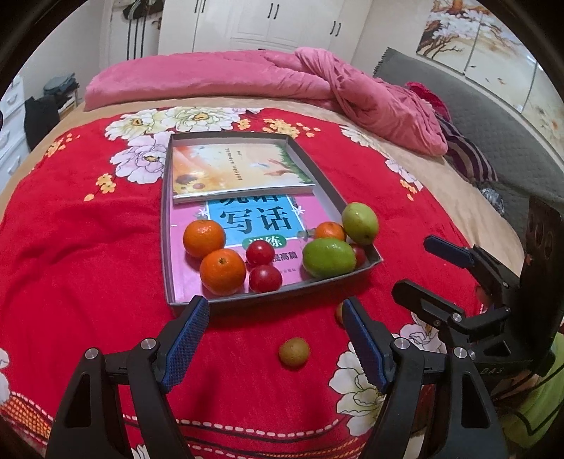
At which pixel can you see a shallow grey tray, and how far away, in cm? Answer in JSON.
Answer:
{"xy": [164, 226], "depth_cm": 19.4}

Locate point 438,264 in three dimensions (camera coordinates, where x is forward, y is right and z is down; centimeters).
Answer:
(28.5, 26.4, 3.8)

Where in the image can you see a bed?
(70,247)

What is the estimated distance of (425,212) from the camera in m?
0.37

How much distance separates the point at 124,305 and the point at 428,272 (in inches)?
15.30

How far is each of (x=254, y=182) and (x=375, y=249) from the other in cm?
17.9

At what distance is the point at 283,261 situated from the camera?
23.1 cm

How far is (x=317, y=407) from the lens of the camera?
0.487ft

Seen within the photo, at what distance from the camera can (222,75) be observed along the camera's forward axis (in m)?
0.53

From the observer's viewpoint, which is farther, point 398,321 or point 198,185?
point 198,185

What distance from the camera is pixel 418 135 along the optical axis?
619 millimetres

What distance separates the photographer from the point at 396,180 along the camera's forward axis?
40.9 cm

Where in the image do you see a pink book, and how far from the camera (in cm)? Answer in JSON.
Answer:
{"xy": [257, 219], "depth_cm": 26.1}

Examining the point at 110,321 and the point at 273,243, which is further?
the point at 273,243

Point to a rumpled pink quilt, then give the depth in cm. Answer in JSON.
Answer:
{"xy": [282, 78], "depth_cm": 60.3}

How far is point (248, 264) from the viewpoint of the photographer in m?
0.22

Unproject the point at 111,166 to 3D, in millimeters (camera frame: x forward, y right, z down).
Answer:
(251, -259, -117)

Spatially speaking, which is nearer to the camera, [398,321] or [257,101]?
[398,321]

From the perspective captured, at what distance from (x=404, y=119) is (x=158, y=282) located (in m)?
0.82

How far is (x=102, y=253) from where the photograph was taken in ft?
0.62

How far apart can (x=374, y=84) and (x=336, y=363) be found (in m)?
0.76

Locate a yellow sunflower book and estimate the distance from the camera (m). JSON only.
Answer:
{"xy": [232, 170], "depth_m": 0.302}
